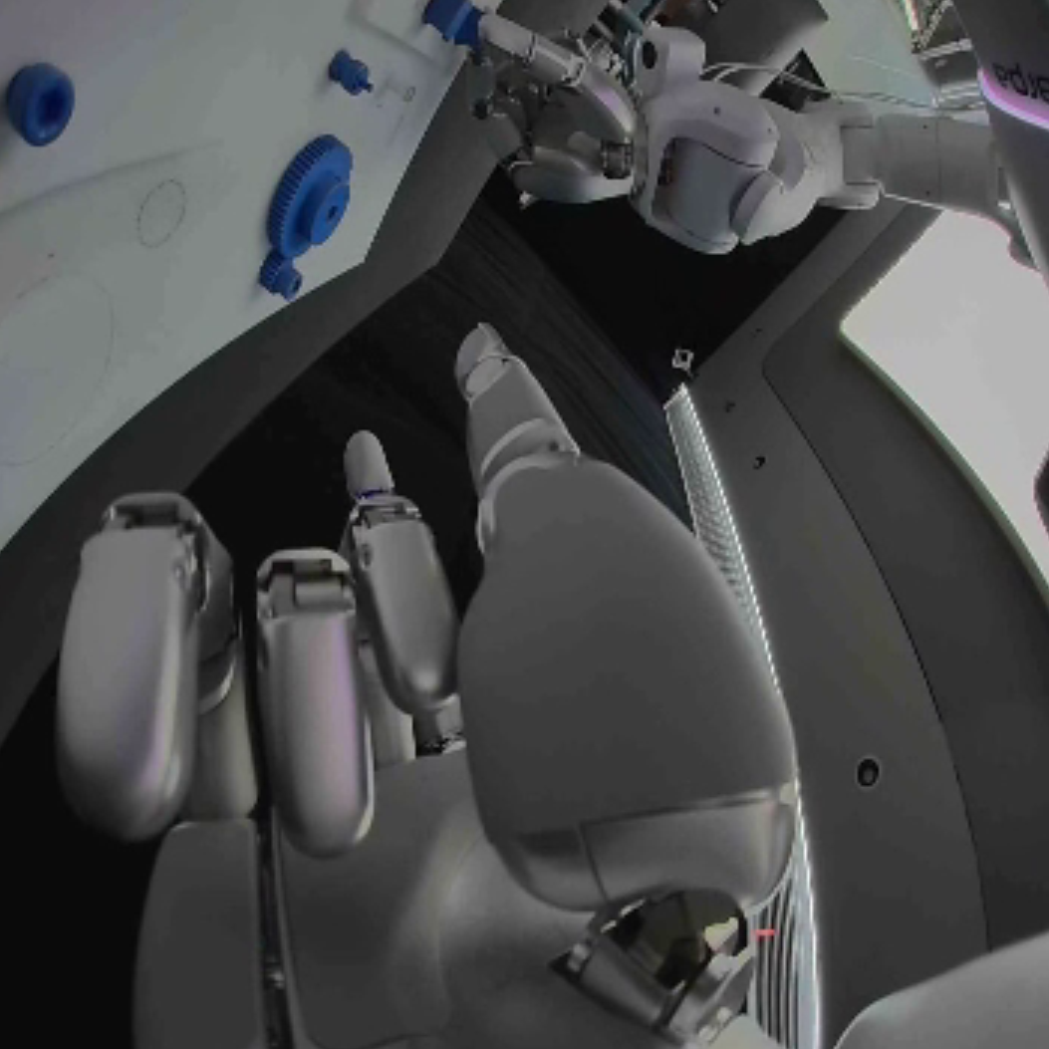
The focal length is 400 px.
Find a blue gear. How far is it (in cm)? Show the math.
Position in the image: (309, 201)
Edge pixels: (284, 254), (340, 142)
Apparent size = √((340 - 284)² + (254 - 142)²) = 125 px
Actual size ≈ 5.7 cm
Distance from the camera = focal length × actual size / apparent size = 400 × 5.7 / 125 = 18.2 cm
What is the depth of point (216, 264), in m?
0.157
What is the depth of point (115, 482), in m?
0.174
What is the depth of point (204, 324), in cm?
17.6
